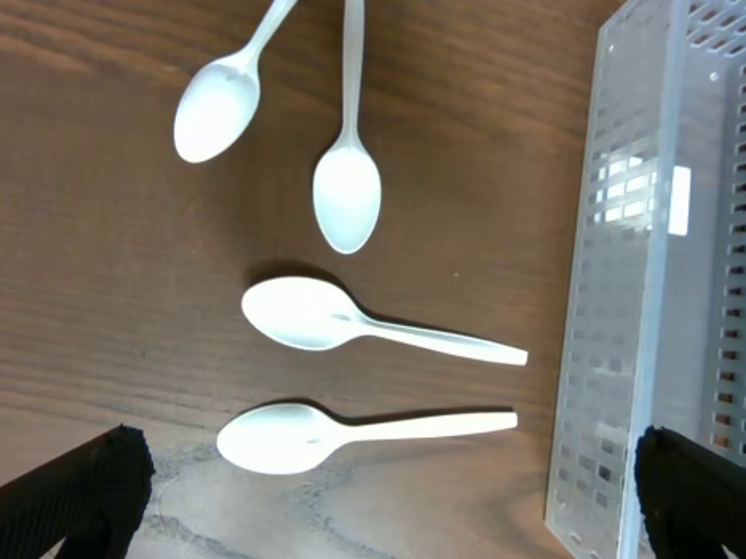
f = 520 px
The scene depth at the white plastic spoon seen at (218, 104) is 274 mm.
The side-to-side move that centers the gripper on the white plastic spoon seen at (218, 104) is 89 mm to the left.
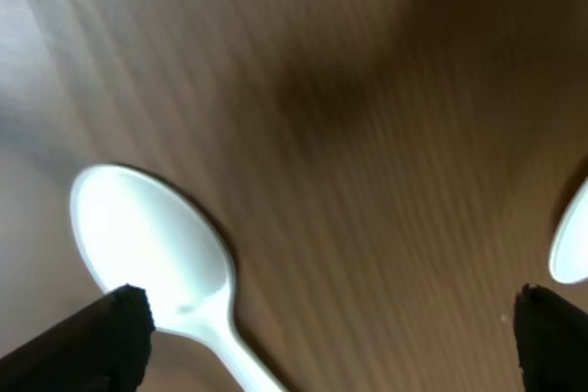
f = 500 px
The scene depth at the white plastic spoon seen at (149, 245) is 146 mm.
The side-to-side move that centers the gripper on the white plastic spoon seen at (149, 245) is 52 mm to the left.
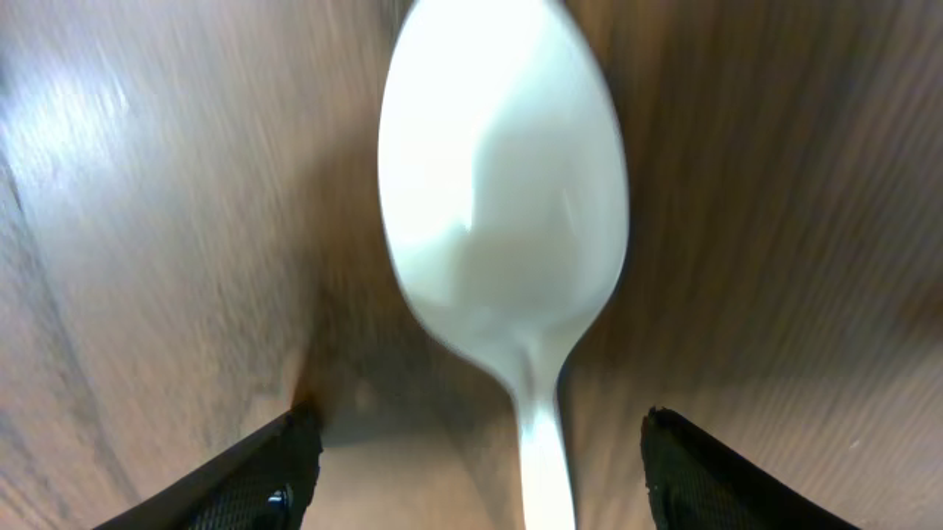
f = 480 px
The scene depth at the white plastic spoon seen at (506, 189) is 68 mm.
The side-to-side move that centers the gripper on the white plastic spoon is 5 mm to the right.
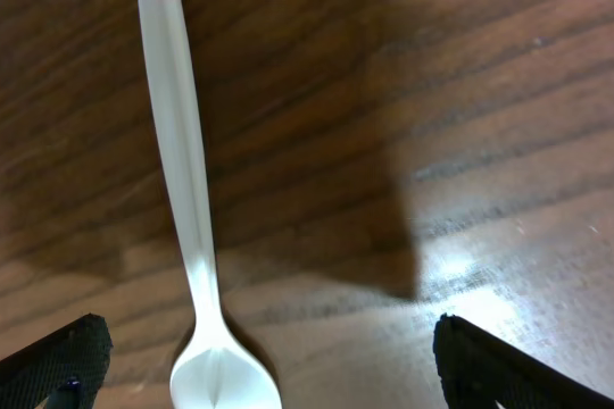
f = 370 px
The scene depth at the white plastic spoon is 116 mm.
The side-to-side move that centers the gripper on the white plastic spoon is 14 mm to the left.
